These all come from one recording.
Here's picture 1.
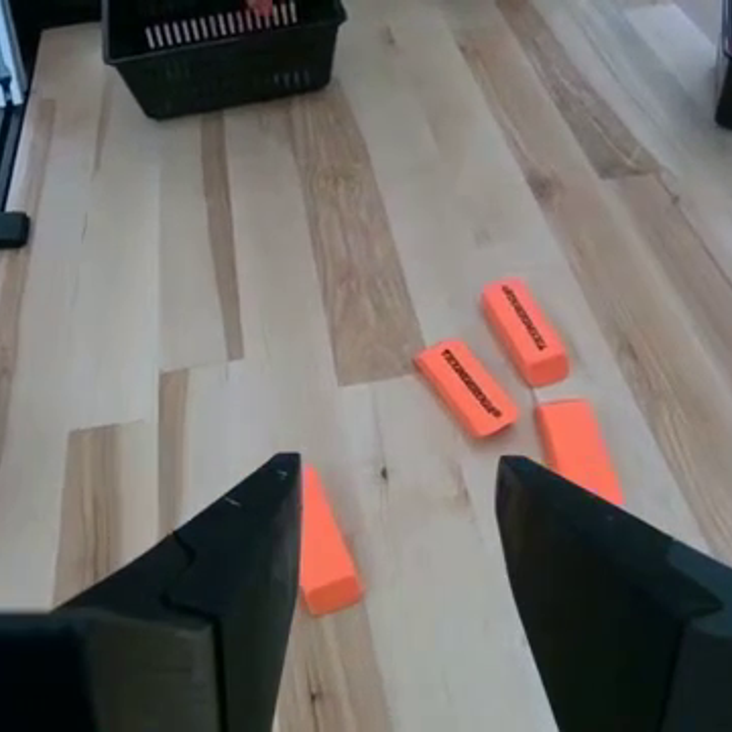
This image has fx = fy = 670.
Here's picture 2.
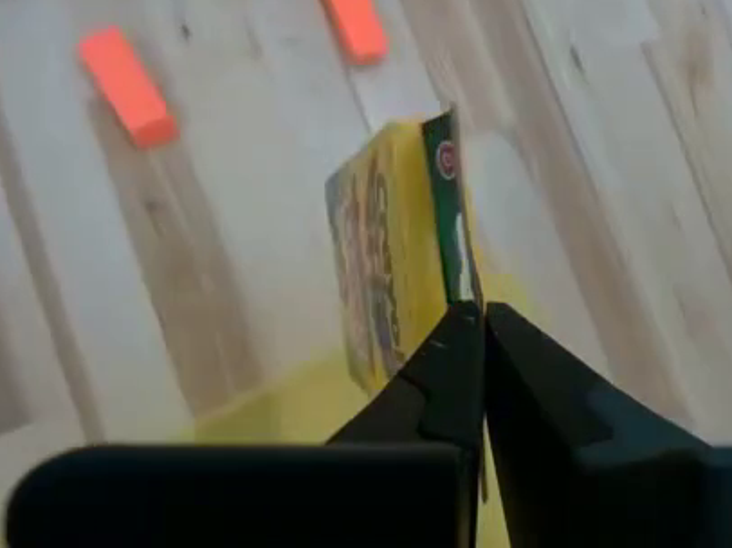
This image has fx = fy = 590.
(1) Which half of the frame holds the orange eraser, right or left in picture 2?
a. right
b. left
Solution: b.
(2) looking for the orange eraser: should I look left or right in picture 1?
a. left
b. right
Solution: b.
